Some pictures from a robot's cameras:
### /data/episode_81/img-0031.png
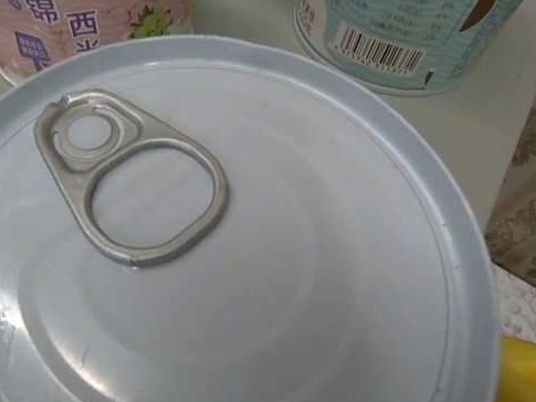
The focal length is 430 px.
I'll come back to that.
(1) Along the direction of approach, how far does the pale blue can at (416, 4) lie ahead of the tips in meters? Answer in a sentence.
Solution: Projected onto the approach axis, the distance from the fingertips to the pale blue can at (416, 4) comes to 0.068 meters.
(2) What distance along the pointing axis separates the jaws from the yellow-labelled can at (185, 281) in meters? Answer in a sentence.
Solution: Moving straight along its axis, the tool tip reaches the level of the yellow-labelled can at (185, 281) after 0.005 meters.
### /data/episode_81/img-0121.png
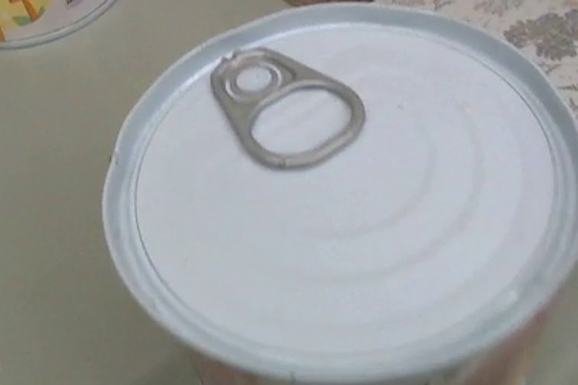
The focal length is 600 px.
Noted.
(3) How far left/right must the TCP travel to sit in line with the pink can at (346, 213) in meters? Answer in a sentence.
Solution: Relative to the jaws, the side-to-side position of the pink can at (346, 213) is 0.008 meters to the right.
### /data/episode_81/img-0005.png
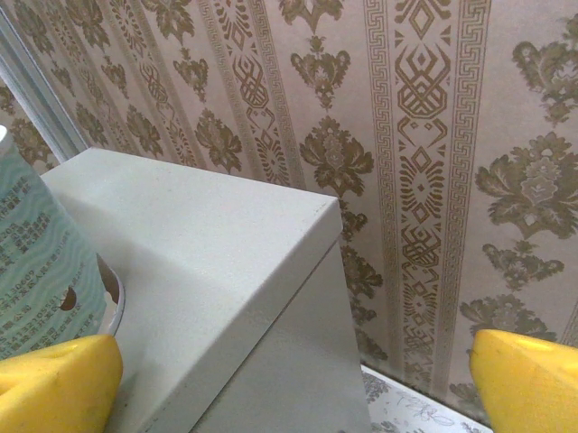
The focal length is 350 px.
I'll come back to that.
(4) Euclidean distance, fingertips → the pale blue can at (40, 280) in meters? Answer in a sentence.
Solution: The pale blue can at (40, 280) lies roughly 0.067 meters from the fingertips.
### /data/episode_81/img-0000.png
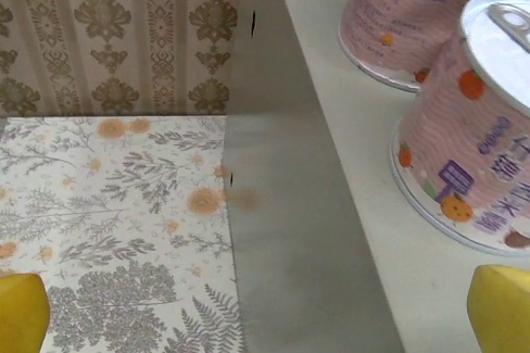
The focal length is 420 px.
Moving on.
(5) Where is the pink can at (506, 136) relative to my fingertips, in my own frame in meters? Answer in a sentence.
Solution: Seen from the gripper's frame, the fingertips reach the pink can at (506, 136) by moving 0.072 meters to the right, 0.019 meters up and 0.040 meters forward.
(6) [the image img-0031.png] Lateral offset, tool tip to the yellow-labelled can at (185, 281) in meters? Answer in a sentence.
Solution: The side-to-side move that centers the gripper on the yellow-labelled can at (185, 281) is 0.006 meters to the left.
